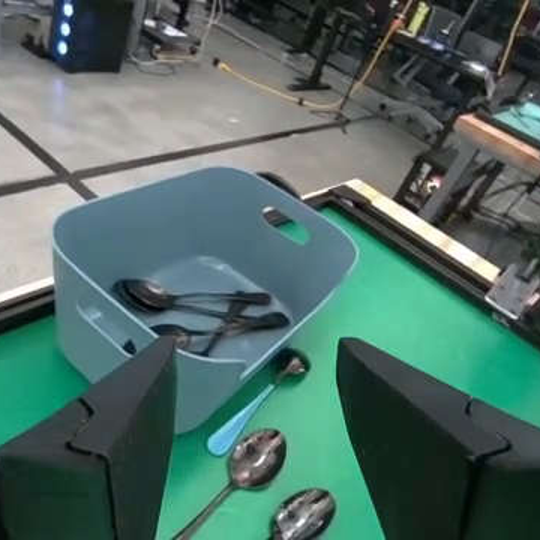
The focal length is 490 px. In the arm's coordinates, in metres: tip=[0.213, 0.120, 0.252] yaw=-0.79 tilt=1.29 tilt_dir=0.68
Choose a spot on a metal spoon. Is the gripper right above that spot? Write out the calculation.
Metal spoon: at (303, 516)
Spot straight below the gripper: below the picture
Gap right in the picture ≈ 0.140 m
Gap up in the picture ≈ 0.101 m
Picture right, in the arm's axes = (cos(yaw), sin(yaw)) = (cos(-0.79), sin(-0.79)) = (0.704, -0.710)
Picture up, in the arm's axes = (-sin(yaw), cos(yaw)) = (0.710, 0.704)
Move = gap right × picture right + gap up × picture up = 0.140 × (0.704, -0.710) + 0.101 × (0.710, 0.704) = (0.170, -0.028) m
Goal = tip + move = (0.213, 0.120) + (0.170, -0.028) = (0.383, 0.092) m
Length of the move = √(0.170² + (-0.028)²) = 0.172 m
Lined up (within 0.02 m)? 0.172 ≥ 0.02, so no
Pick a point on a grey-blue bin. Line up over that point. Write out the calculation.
Grey-blue bin: at (180, 233)
Spot straight below the gripper: below the picture
Gap right in the picture ≈ 0.019 m
Gap up in the picture ≈ 0.374 m
Picture right, in the arm's axes = (cos(yaw), sin(yaw)) = (cos(-0.79), sin(-0.79)) = (0.704, -0.710)
Picture up, in the arm's axes = (-sin(yaw), cos(yaw)) = (0.710, 0.704)
Move = gap right × picture right + gap up × picture up = 0.019 × (0.704, -0.710) + 0.374 × (0.710, 0.704) = (0.279, 0.250) m
Goal = tip + move = (0.213, 0.120) + (0.279, 0.250) = (0.492, 0.370) m
Length of the move = √(0.279² + 0.250²) = 0.375 m
Lined up to begin with (within 0.02 m)? 0.375 ≥ 0.02, so no
